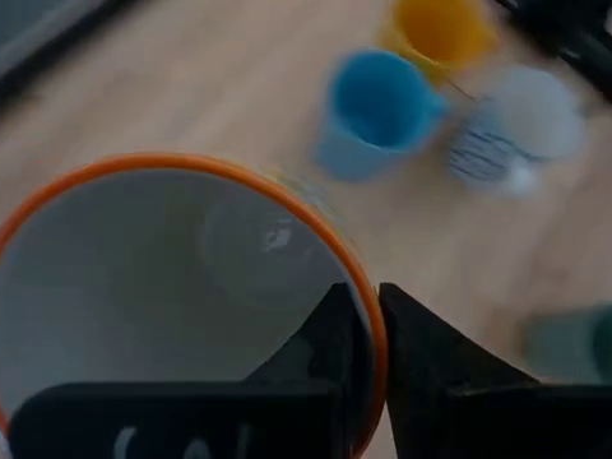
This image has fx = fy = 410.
distance from camera to the white mug seen at <513, 128>, in metres? Return JSON.
=> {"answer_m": 0.319}
Which is farther from the spot the photo was taken from, the spot at <610, 97> or the spot at <153, 430>? Return JSON.
=> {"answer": "spot at <610, 97>"}
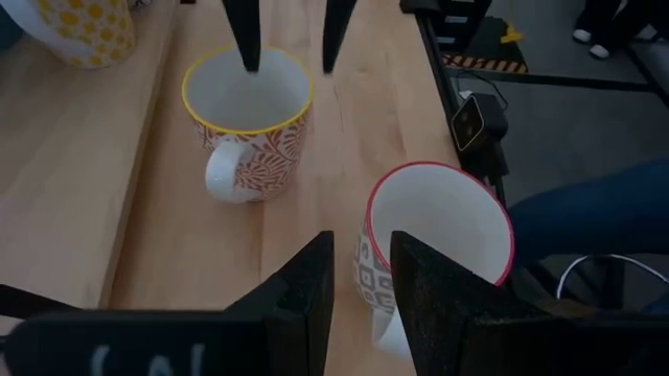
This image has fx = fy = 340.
distance from camera to the red-rimmed mug seen at <444, 214>, in metres? Return JSON.
=> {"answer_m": 0.209}
Which is farther from the spot the photo was taken from, the spot at <365, 17> or the spot at <85, 212>? Return JSON.
=> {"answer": "spot at <365, 17>"}
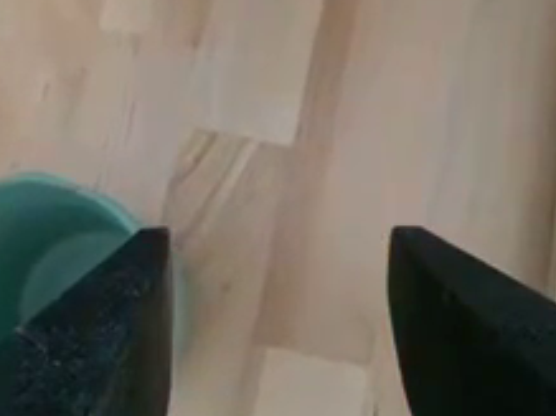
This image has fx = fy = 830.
distance from camera to the spot at <67, 242>, in metres? Return JSON.
=> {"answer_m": 0.326}
Which is farther from the spot the photo was taken from, the spot at <36, 409> or the spot at <191, 262>? Return JSON.
=> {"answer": "spot at <191, 262>"}
